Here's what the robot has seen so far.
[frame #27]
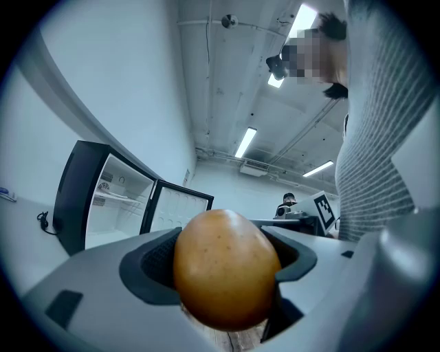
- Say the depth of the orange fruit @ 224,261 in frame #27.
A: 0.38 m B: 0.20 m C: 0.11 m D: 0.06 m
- D
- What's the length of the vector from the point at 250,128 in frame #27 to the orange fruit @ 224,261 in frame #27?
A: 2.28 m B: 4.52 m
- A
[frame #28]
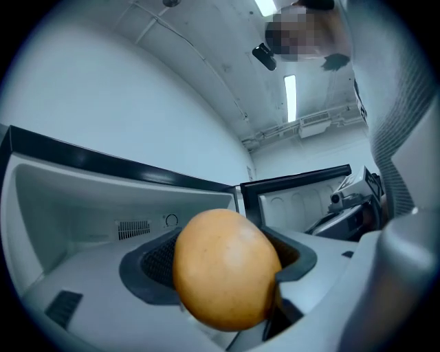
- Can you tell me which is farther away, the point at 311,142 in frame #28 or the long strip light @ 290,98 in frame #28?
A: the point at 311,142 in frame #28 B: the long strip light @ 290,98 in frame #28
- A
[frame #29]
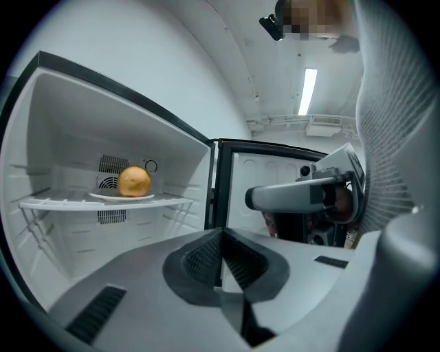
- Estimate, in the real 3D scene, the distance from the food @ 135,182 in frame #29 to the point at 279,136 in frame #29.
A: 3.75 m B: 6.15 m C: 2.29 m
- A
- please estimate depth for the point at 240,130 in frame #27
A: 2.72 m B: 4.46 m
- A
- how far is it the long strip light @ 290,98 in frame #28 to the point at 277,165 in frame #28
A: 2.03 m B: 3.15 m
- A
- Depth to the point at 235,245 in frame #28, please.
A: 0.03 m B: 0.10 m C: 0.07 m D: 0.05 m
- C
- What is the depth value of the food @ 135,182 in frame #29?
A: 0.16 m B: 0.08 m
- A
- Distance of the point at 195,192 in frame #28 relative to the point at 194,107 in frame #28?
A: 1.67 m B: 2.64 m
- A
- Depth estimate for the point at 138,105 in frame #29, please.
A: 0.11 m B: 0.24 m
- A
